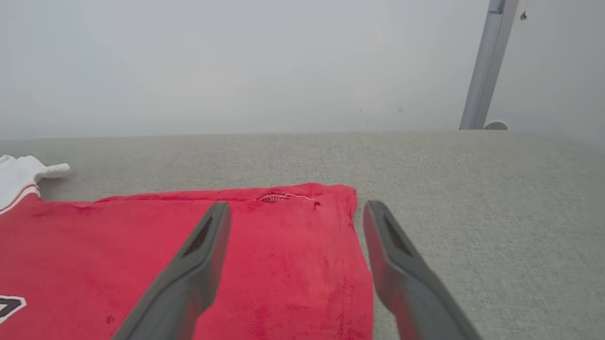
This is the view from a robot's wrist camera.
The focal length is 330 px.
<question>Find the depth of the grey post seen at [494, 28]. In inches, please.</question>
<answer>18.7 inches</answer>
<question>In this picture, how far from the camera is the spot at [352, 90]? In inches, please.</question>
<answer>21.3 inches</answer>
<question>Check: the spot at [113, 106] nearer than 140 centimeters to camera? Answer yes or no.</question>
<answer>Yes</answer>
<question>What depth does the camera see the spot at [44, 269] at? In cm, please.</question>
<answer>23.4 centimeters</answer>
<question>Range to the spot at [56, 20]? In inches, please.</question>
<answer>18.4 inches</answer>
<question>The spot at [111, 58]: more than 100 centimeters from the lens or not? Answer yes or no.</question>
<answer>No</answer>
